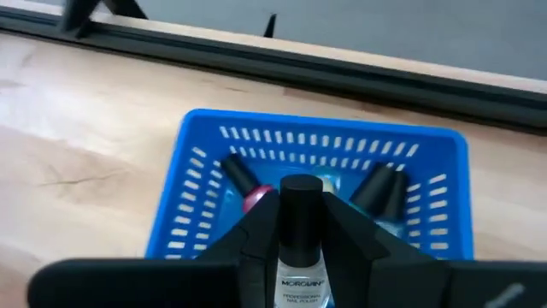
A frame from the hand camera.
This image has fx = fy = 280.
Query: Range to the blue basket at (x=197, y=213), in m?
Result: Around 0.169 m.
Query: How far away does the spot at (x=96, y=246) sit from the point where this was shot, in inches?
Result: Around 8.2 in.
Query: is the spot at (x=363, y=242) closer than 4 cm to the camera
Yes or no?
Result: No.
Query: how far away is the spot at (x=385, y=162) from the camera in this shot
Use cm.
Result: Around 17.3 cm.
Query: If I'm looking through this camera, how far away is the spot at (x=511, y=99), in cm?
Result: Around 18.3 cm.
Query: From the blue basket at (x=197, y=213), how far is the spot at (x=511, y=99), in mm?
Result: Around 219 mm.
